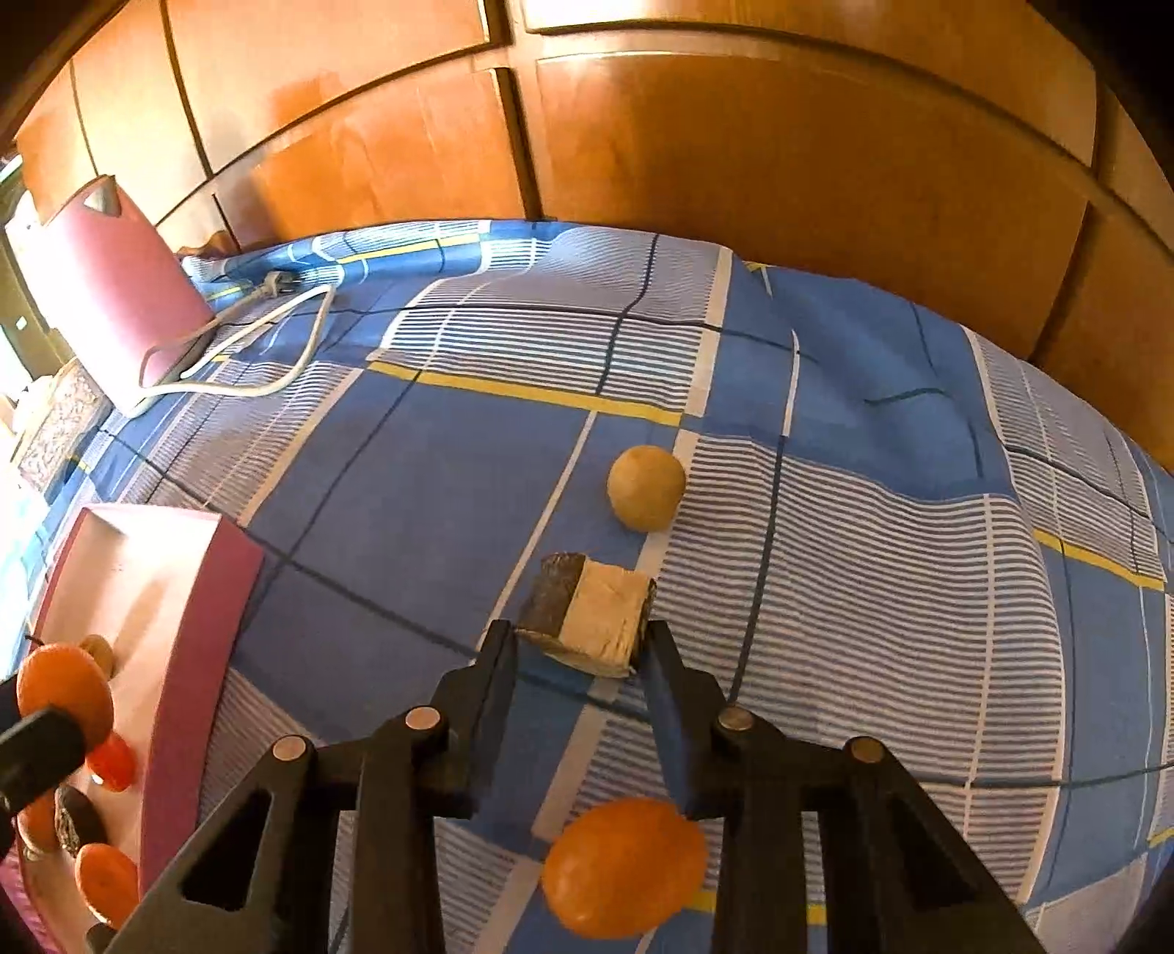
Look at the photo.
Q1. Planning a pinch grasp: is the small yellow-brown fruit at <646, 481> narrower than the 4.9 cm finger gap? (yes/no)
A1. Yes

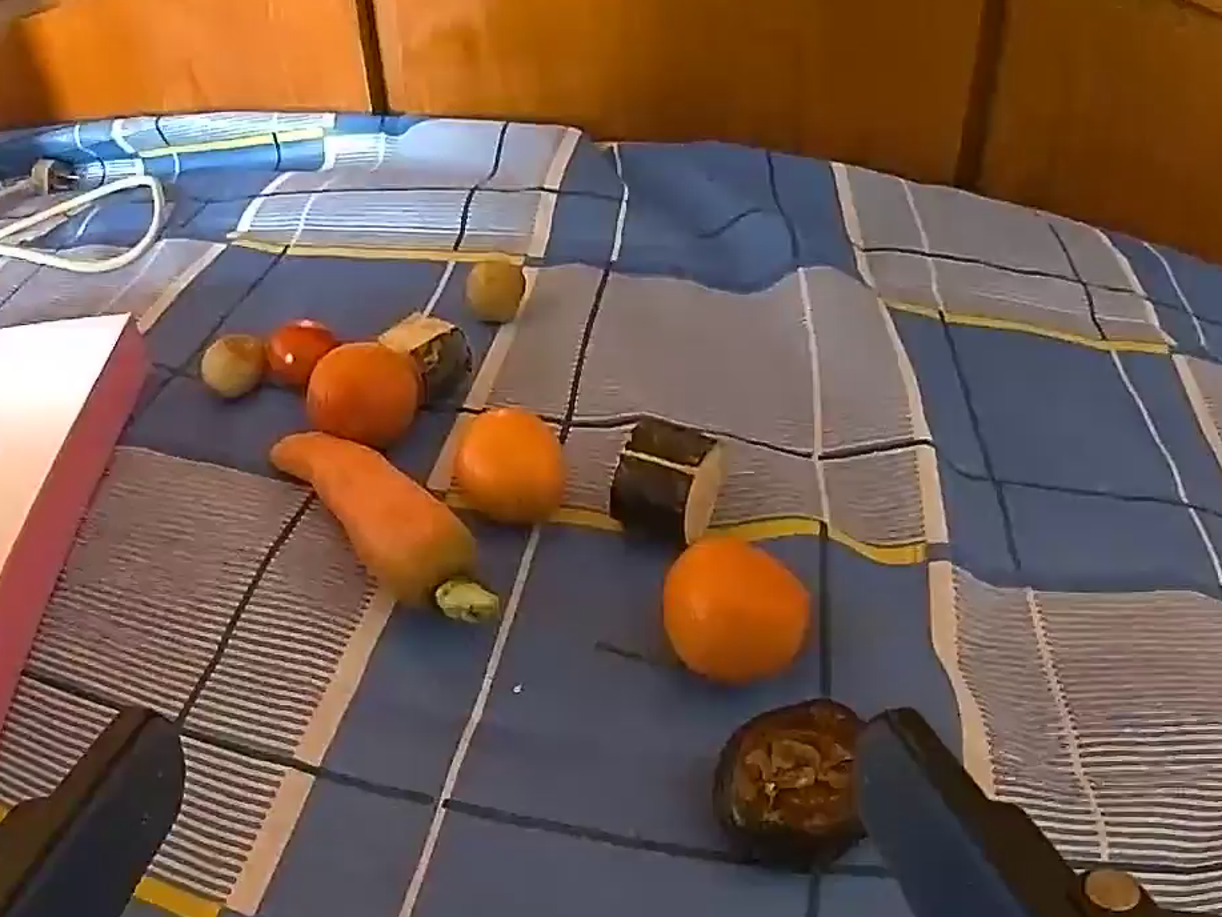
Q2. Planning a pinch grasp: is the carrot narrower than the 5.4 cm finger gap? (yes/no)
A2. Yes

